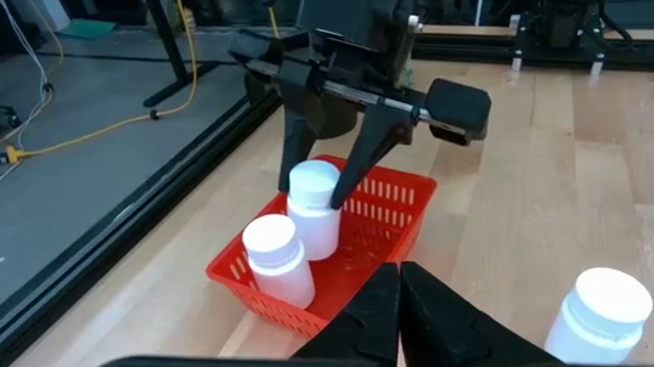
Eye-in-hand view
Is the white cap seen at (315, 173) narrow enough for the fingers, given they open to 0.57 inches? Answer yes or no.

No.

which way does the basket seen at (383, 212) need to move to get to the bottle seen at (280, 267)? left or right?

left

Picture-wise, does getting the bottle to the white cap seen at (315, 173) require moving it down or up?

up

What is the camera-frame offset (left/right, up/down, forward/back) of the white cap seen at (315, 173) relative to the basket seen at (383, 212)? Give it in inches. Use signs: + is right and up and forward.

[-2.1, +1.1, -2.7]

